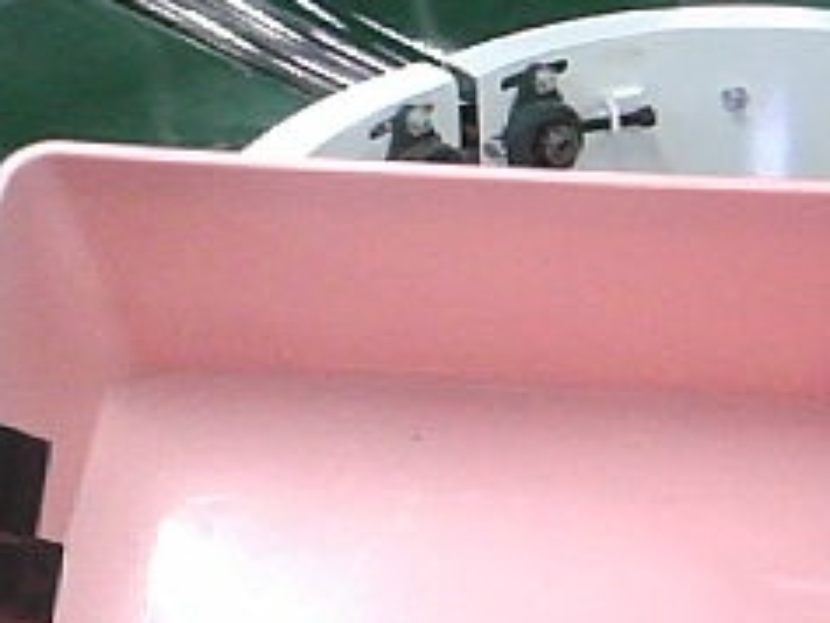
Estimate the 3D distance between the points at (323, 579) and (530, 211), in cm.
12.2
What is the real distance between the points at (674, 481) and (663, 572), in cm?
3.1
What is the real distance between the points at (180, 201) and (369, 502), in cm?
10.6
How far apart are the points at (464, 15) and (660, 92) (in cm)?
21.8
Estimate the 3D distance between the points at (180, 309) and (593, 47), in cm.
78.0
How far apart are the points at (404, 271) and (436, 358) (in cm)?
4.3
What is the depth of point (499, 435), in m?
0.52
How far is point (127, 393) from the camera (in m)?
0.52
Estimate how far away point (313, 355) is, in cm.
51.5
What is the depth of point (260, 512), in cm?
49.8
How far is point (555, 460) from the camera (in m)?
0.52
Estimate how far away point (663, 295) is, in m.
0.49
